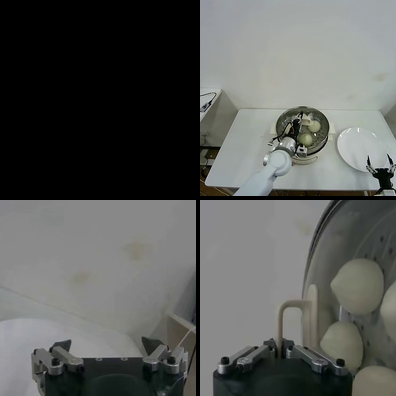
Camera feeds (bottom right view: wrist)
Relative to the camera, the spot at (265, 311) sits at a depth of 53.1 cm.
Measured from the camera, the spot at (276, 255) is 56.9 cm away.
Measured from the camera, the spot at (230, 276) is 53.5 cm away.
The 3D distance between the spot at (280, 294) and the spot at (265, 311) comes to 7.0 cm.
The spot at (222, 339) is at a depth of 49.4 cm.
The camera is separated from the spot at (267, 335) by 52.0 cm.
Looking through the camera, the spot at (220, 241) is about 54.2 cm away.
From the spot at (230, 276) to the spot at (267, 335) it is 21.9 cm.
